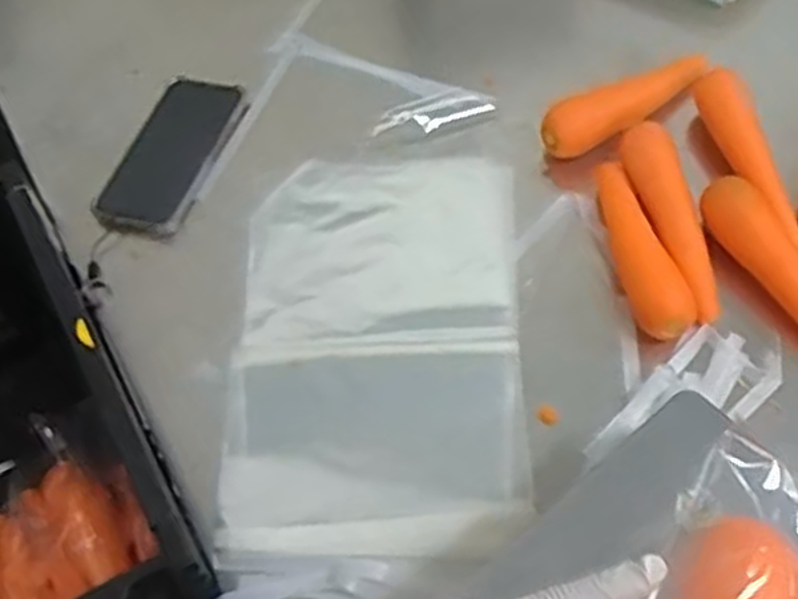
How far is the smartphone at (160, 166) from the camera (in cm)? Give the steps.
Opposite edges: (213, 82), (124, 232)
Actual size parallel to the image plane: about 15.0 cm
Size in the image = sqrt((213 - 124)^2 + (232 - 82)^2) = 174 px
Focal length: about 910 px
Depth = focal length * actual size / size in the image = 910 * 15.0 / 174 = 78.4 cm
